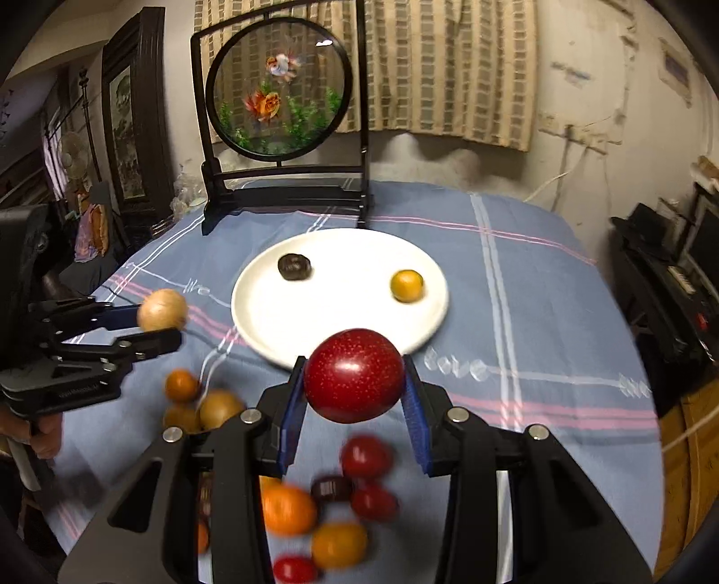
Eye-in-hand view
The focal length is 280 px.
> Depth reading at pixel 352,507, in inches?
6.1 in
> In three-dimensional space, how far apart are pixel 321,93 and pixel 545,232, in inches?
19.2 in
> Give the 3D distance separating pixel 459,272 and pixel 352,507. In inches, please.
12.4 in
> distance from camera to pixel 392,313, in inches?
12.6 in
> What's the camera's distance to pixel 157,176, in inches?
46.3 in
